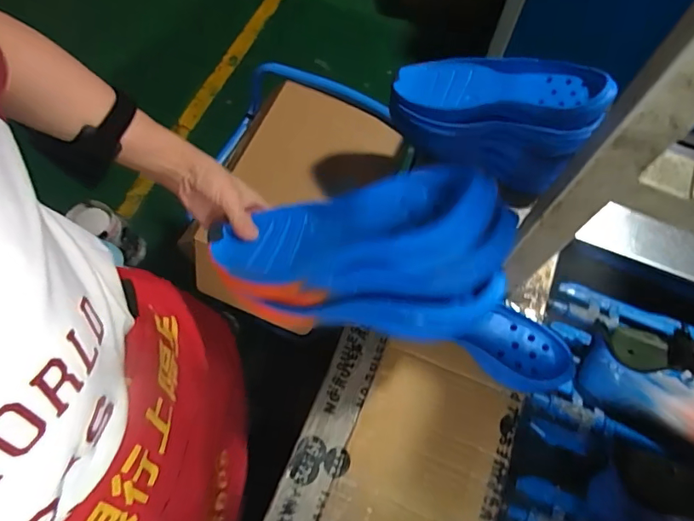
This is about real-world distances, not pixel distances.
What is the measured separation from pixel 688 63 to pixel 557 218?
18.7cm

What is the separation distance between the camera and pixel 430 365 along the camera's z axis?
0.60 metres

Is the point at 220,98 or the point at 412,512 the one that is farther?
the point at 220,98

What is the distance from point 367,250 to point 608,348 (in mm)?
423

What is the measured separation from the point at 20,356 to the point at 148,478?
0.21 meters

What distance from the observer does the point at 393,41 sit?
74.46 inches

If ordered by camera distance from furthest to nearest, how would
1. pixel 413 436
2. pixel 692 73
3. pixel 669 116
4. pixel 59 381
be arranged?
pixel 413 436 → pixel 669 116 → pixel 692 73 → pixel 59 381

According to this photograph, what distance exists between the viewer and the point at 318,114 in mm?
919

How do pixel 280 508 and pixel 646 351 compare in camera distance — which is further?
pixel 646 351

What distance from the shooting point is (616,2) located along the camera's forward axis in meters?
1.36

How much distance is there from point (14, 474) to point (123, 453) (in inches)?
5.96

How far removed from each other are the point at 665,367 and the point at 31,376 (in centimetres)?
64.9

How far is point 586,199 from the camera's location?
1.316 feet

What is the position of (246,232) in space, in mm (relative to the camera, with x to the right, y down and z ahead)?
(-100, -29, 488)

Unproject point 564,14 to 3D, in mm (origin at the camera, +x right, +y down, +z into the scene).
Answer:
(688, -778, 1480)

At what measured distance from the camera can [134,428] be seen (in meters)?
0.37

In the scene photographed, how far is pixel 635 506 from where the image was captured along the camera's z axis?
538 millimetres

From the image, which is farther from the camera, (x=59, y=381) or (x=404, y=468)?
(x=404, y=468)

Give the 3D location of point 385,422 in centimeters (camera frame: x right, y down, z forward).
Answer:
(4.6, 19.1, 56.9)

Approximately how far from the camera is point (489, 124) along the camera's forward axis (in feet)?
2.06

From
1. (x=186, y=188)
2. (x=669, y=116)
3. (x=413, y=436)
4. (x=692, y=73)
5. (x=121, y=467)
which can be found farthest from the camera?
(x=413, y=436)

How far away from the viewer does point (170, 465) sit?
41.8 centimetres

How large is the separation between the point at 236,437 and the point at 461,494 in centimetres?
29.5
